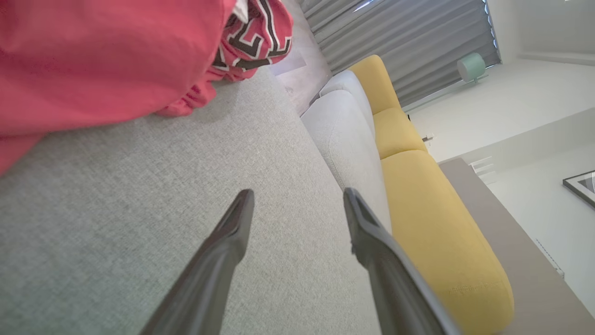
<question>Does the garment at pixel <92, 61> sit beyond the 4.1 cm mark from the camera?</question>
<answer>Yes</answer>
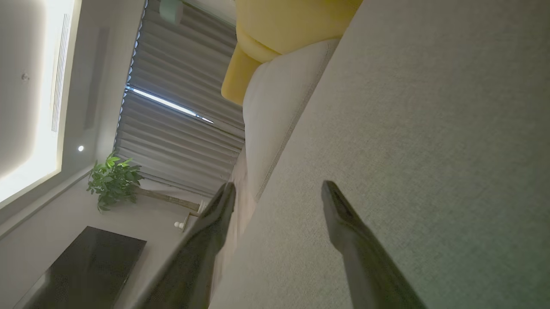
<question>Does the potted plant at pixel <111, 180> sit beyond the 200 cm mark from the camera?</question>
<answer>Yes</answer>
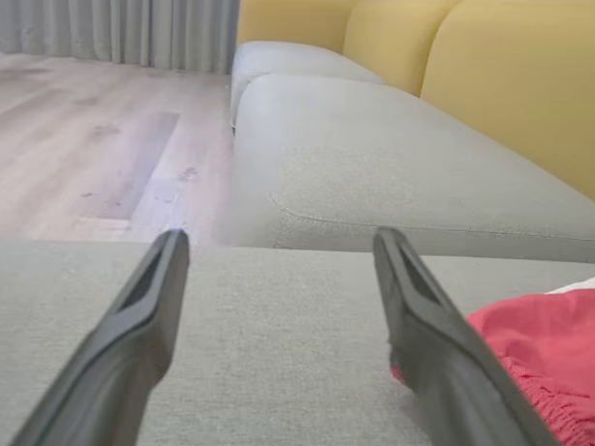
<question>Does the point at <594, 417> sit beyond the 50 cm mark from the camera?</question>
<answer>No</answer>
